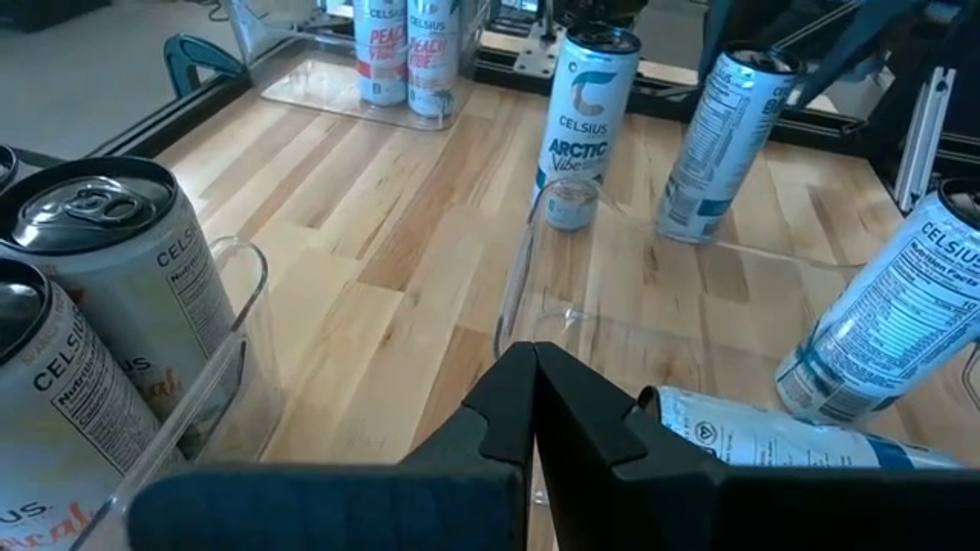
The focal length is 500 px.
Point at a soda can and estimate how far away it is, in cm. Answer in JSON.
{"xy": [597, 63], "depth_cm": 33.3}
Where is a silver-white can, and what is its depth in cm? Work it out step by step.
Pixel: (392, 48)
Opposite edges: (357, 52), (406, 52)
Apparent span = 406 − 357 = 49 px
Physical span ≈ 5.2 cm
Distance = focal length × physical span ÷ apparent span = 500 × 5.2 ÷ 49 = 53.1 cm
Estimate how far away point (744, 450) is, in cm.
23.8
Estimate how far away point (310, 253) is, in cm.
38.5
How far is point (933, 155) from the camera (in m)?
0.521
